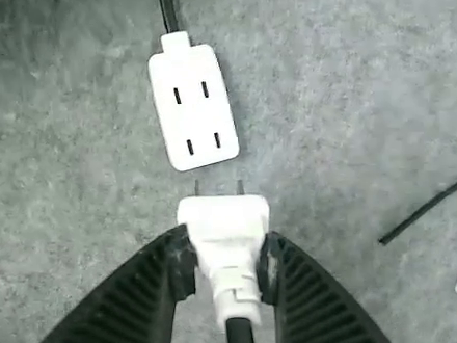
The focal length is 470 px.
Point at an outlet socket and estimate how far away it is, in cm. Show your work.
Position in the image: (192, 108)
Edge pixels: (174, 32), (207, 164)
Size in pixels = √((207 - 174)² + (164 - 32)²) = 136 px
True size ≈ 5.7 cm
Depth = focal length · true size / size in pixels = 470 · 5.7 / 136 = 19.7 cm
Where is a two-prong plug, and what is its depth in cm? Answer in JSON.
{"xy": [222, 222], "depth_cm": 12.7}
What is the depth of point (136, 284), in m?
0.103
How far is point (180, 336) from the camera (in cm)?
23.1
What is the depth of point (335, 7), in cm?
22.1
